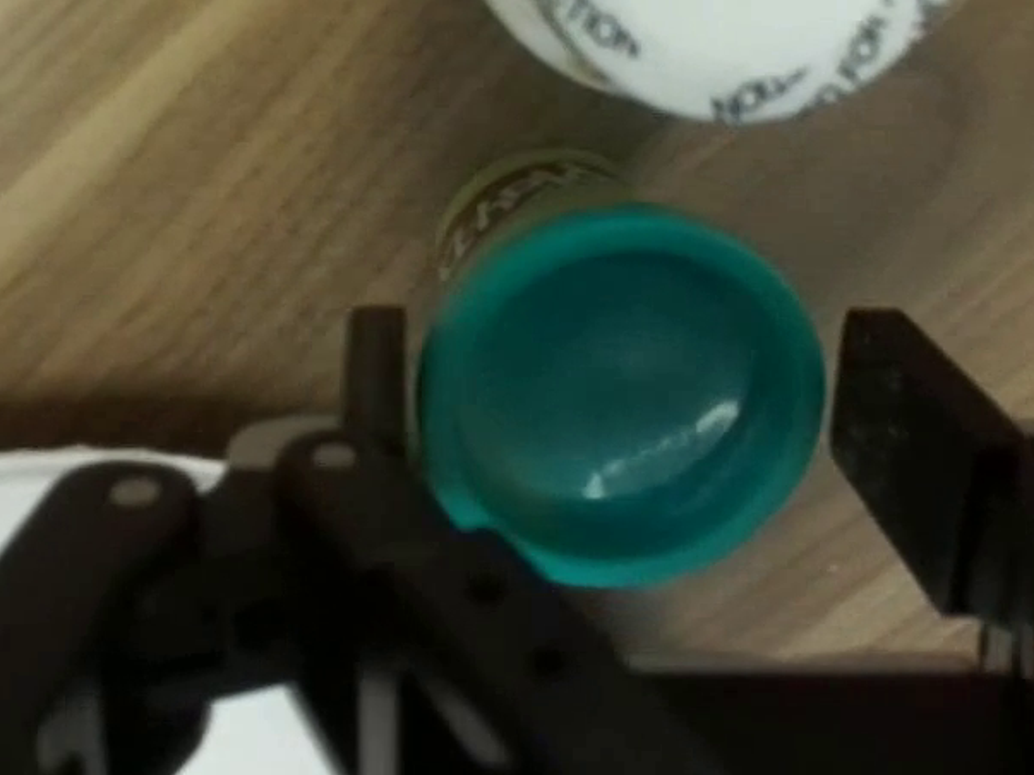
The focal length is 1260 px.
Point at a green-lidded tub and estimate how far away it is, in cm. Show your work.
Location: (618, 403)
Endpoints: (448, 286), (786, 499)
Apparent size = √((786 - 448)² + (499 - 286)²) = 400 px
Real size ≈ 5.1 cm
Distance = focal length · real size / apparent size = 1260 · 5.1 / 400 = 16.1 cm
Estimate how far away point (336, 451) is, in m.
0.122
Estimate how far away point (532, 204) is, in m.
0.166
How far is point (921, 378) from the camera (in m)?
0.142
